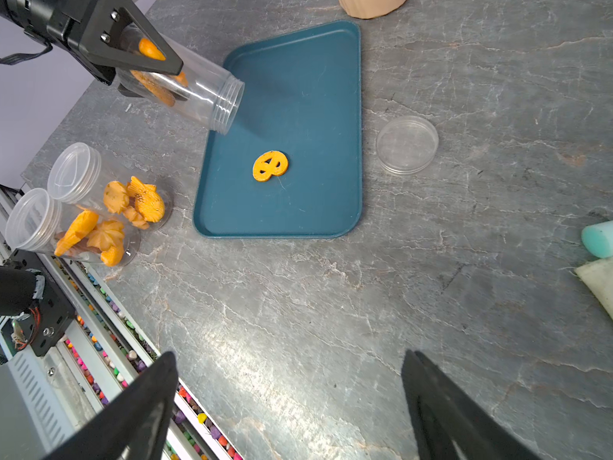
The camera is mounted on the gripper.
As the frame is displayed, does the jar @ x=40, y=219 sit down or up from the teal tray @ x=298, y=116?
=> down
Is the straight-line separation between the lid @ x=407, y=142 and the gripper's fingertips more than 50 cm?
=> no
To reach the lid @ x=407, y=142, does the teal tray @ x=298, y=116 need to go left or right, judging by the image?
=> right
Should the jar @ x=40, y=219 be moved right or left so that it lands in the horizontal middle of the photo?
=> right
